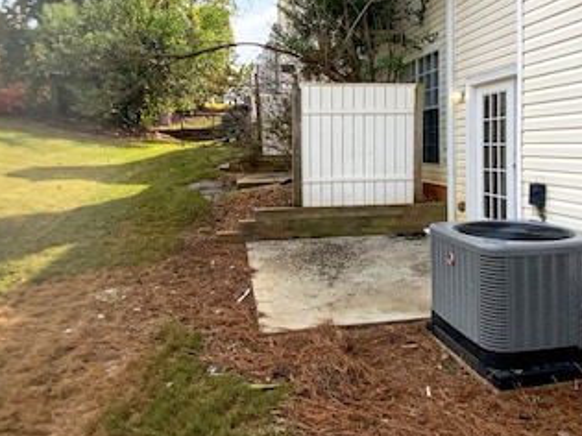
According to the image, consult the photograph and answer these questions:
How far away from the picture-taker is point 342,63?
27.2ft

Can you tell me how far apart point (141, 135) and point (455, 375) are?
19946mm

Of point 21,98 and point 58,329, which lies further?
point 21,98

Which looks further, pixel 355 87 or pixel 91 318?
pixel 355 87

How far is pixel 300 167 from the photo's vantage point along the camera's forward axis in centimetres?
673

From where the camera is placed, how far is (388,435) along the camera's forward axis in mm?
2511

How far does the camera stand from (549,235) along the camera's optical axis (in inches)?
121

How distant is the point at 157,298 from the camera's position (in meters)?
4.72

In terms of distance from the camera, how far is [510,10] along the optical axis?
519 centimetres

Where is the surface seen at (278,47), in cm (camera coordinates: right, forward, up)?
(-22, 867, 303)

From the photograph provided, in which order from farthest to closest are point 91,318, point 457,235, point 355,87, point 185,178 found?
point 185,178 → point 355,87 → point 91,318 → point 457,235

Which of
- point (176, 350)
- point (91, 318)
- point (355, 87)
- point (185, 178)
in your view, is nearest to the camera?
point (176, 350)

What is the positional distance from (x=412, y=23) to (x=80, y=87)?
45.9ft

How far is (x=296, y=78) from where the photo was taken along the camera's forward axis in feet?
26.3

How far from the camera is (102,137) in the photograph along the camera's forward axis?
19379mm

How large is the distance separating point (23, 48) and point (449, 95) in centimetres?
1869

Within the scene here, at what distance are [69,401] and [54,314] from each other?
1.47 m

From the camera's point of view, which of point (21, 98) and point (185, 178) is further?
point (21, 98)

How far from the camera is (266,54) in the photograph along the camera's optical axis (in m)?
12.0

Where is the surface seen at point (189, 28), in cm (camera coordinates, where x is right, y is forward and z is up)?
(-302, 1480, 572)

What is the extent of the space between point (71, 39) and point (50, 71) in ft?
5.39

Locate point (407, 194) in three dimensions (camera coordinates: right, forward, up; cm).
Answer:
(164, 707, 36)

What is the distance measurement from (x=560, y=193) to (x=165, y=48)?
9.08m
